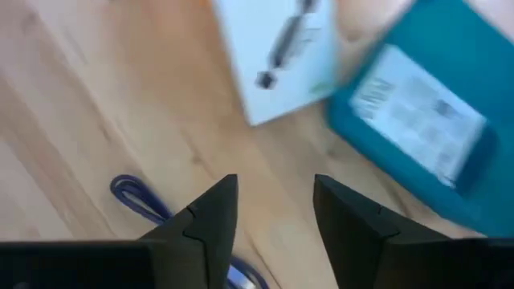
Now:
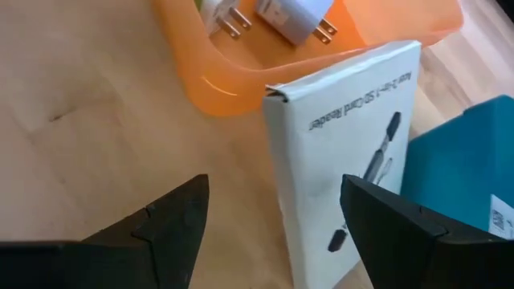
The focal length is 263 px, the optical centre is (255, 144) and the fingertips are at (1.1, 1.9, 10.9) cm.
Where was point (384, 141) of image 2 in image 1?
[303, 11]
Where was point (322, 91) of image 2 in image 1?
out of view
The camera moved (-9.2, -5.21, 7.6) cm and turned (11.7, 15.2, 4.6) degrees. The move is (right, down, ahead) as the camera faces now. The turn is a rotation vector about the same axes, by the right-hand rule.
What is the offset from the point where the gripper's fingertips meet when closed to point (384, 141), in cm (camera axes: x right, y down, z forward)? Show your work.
Match in image 1: (303, 11)
Lens distortion: small
Corrected for the turn = (303, 11) rotated by (-11.7, -15.2, -4.6) degrees = (224, 73)
Parallax in x = 224 - 384 = -160 px
Pixels from centre = 224 - 255 = -31 px
Depth = (focal length · move right - pixels from centre · move ahead) / parallax = (263 · (-9.2) - (-31) · 7.6) / (-160) = (-2419.6 - (-235.6)) / (-160) = -2184 / (-160) = 13.7 cm
Right of the camera = (x - centre x) · depth / focal length = (384 - 255) · 13.7 / 263 = 6.7 cm
Down from the camera = (y - centre y) · depth / focal length = (141 - 144) · 13.7 / 263 = -0.2 cm
Offset = (right, down, depth) - fingertips = (6.7, -0.2, 13.7) - (1.1, 1.9, 10.9) = (5.6, -2.1, 2.8) cm
Is that point where the fingertips would close? no
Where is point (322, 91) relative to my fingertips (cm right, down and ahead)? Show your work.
Match in image 1: out of view, so can't triangulate
Depth ≈ 9.3 cm
Right of the camera = (x - centre x) · depth / focal length = (322 - 255) · 9.3 / 263 = 2.4 cm
Down from the camera = (y - centre y) · depth / focal length = (91 - 144) · 9.3 / 263 = -1.9 cm
Offset = (right, down, depth) - fingertips = (2.4, -1.9, 9.3) - (1.1, 1.9, 10.9) = (1.3, -3.8, -1.6) cm
Is that point where the fingertips would close? no
